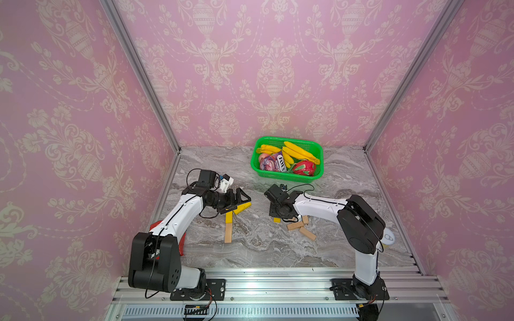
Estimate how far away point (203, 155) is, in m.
1.20
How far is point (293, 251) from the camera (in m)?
0.85
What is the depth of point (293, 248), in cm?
85.3
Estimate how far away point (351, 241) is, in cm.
52.2
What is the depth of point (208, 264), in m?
0.81
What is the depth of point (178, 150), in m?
1.25
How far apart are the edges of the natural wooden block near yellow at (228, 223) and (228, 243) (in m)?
0.09
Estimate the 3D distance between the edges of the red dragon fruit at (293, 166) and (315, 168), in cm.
11.4
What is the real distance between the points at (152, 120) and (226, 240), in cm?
69.8
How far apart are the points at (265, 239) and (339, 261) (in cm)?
31.6
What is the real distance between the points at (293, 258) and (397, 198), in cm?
63.1
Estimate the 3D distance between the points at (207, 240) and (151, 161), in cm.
48.7
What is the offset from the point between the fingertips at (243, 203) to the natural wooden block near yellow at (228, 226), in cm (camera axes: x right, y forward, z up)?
-7.7, 6.8, -11.6
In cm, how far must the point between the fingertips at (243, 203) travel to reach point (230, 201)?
10.8
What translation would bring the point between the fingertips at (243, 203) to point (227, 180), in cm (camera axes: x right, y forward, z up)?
-6.6, -2.6, 10.1
